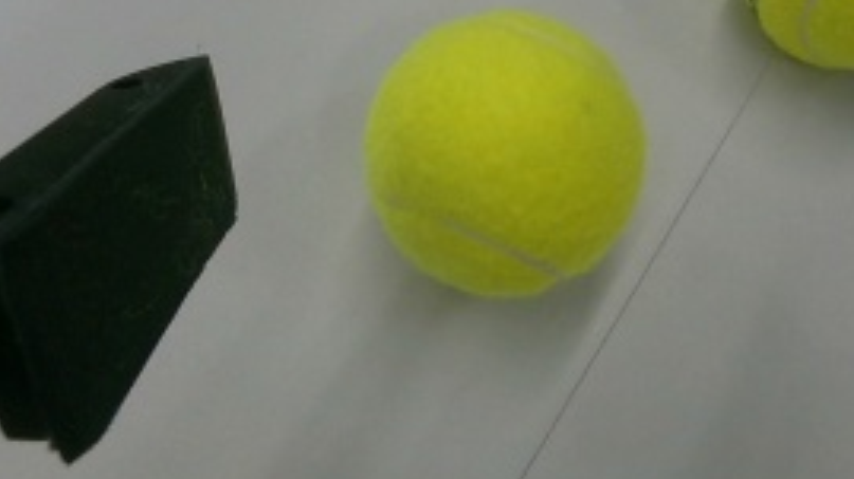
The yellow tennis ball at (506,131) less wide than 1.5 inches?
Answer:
nope
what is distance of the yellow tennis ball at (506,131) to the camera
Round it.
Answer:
5 inches
